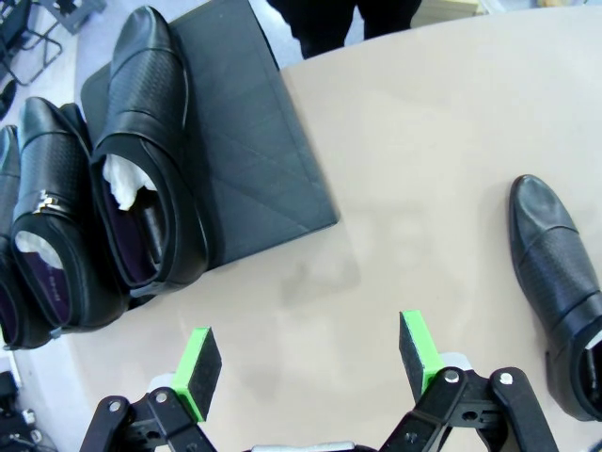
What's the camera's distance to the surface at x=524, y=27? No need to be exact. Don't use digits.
thirteen inches

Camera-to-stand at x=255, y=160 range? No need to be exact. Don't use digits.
twelve inches

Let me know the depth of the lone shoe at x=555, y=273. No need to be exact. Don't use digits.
ten inches

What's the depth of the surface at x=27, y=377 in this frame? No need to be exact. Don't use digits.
sixty-three inches

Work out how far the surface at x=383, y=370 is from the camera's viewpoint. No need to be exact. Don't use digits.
thirteen inches

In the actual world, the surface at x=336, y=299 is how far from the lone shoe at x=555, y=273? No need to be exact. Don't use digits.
nine inches

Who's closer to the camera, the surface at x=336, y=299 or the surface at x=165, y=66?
the surface at x=165, y=66

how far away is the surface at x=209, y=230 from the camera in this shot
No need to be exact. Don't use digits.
thirteen inches

